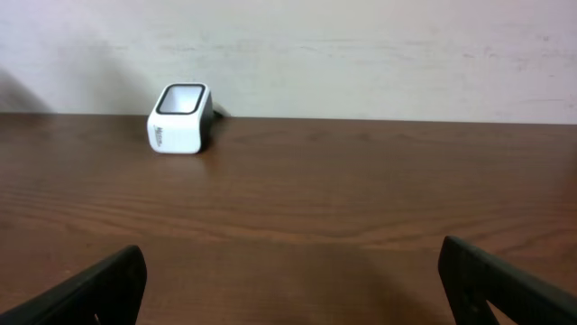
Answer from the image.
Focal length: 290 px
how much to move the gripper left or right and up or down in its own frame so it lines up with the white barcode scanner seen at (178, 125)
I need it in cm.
17.0cm to the left, 6.7cm down
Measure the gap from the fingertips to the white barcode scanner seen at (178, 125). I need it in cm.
40.9cm
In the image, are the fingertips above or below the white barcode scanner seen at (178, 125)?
below
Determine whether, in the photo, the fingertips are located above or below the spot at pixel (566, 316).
above
